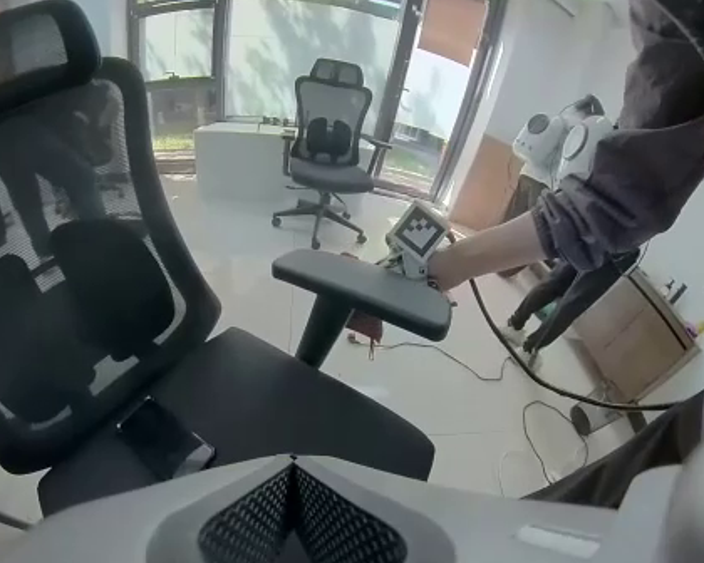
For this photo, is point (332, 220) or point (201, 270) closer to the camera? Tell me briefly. Closer: point (201, 270)
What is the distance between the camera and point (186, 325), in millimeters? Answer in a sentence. Point (186, 325) sits about 406mm away.
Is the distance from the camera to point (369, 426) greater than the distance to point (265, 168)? no
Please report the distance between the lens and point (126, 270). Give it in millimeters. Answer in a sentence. It's 300mm away.
